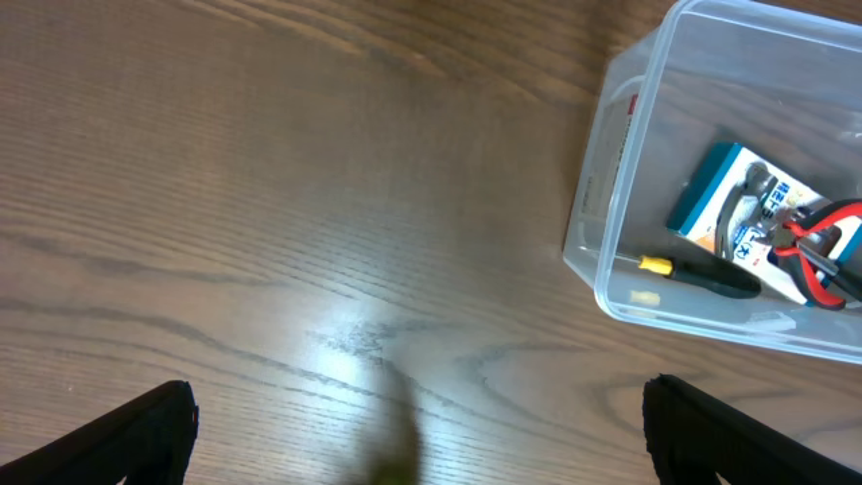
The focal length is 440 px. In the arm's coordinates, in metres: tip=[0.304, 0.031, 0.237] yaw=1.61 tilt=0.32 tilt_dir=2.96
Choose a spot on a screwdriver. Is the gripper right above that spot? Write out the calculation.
Screwdriver: pixel (717, 276)
Going straight down, the gripper lands at: (410, 238)
Error right in the image ≈ 0.248 m
Error up in the image ≈ -0.031 m
Image right, in the arm's axes = (cos(yaw), sin(yaw)) = (cos(1.61), sin(1.61)) = (-0.039, 0.999)
Image up, in the arm's axes = (-sin(yaw), cos(yaw)) = (-0.999, -0.039)
Move = error right × image right + error up × image up = 0.248 × (-0.039, 0.999) + (-0.031) × (-0.999, -0.039) = (0.021, 0.249) m
Goal = tip + move = (0.304, 0.031) + (0.021, 0.249) = (0.325, 0.280) m
Length of the move = √(0.021² + 0.249²) = 0.250 m
Lined up (within 0.02 m)? 0.250 ≥ 0.02, so no
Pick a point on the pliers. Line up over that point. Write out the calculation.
Pliers: pixel (803, 262)
Going straight down, the gripper lands at: (410, 238)
Error right in the image ≈ 0.284 m
Error up in the image ≈ -0.011 m
Image right, in the arm's axes = (cos(yaw), sin(yaw)) = (cos(1.61), sin(1.61)) = (-0.039, 0.999)
Image up, in the arm's axes = (-sin(yaw), cos(yaw)) = (-0.999, -0.039)
Move = error right × image right + error up × image up = 0.284 × (-0.039, 0.999) + (-0.011) × (-0.999, -0.039) = (0.000, 0.284) m
Goal = tip + move = (0.304, 0.031) + (0.000, 0.284) = (0.304, 0.315) m
Length of the move = √(0.000² + 0.284²) = 0.284 m
Lined up before moving (within 0.02 m)? 0.284 ≥ 0.02, so no
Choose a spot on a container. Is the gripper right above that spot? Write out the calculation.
Container: pixel (741, 74)
Going straight down, the gripper lands at: (410, 238)
Error right in the image ≈ 0.249 m
Error up in the image ≈ 0.126 m
Image right, in the arm's axes = (cos(yaw), sin(yaw)) = (cos(1.61), sin(1.61)) = (-0.039, 0.999)
Image up, in the arm's axes = (-sin(yaw), cos(yaw)) = (-0.999, -0.039)
Move = error right × image right + error up × image up = 0.249 × (-0.039, 0.999) + 0.126 × (-0.999, -0.039) = (-0.136, 0.244) m
Goal = tip + move = (0.304, 0.031) + (-0.136, 0.244) = (0.168, 0.275) m
Length of the move = √((-0.136)² + 0.244²) = 0.279 m
Lined up (within 0.02 m)? 0.279 ≥ 0.02, so no
